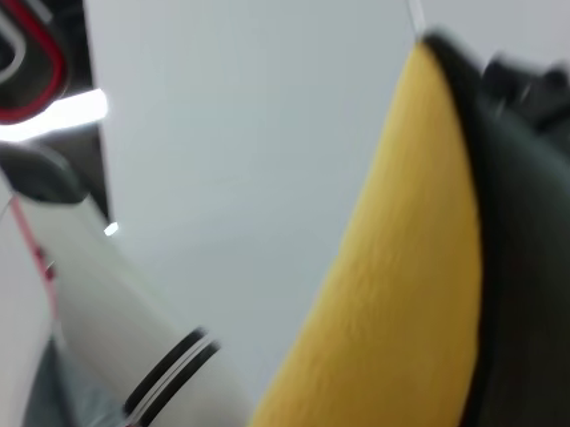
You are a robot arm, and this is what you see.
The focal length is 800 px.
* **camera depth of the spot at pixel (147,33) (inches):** 39.4
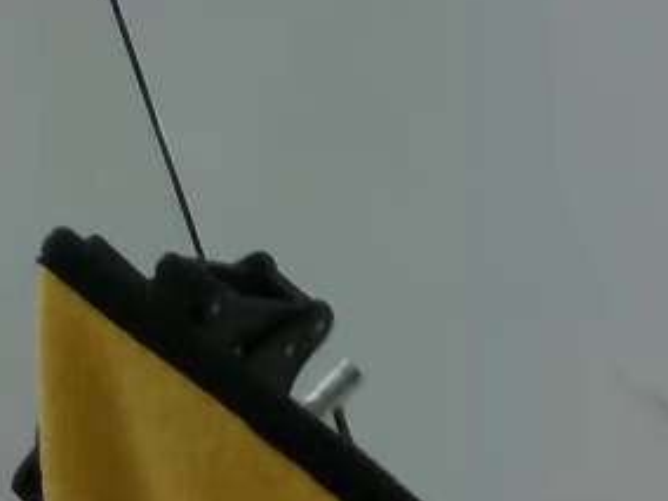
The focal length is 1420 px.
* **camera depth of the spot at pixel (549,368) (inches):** 32.8
